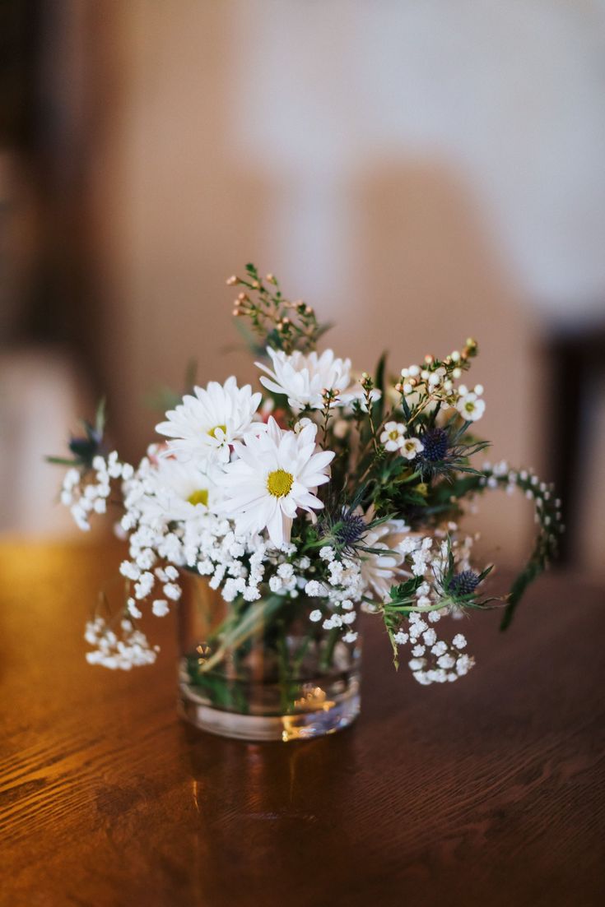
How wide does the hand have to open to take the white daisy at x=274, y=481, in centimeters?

5.6 centimeters

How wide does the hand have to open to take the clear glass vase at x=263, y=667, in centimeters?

9.6 centimeters

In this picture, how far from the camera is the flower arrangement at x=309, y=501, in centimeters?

57.7 centimeters

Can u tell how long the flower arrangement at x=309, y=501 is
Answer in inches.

8.8 inches

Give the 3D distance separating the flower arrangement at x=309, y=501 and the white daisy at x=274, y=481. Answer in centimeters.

1.9 centimeters

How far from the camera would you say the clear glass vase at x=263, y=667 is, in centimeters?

67.3 centimeters

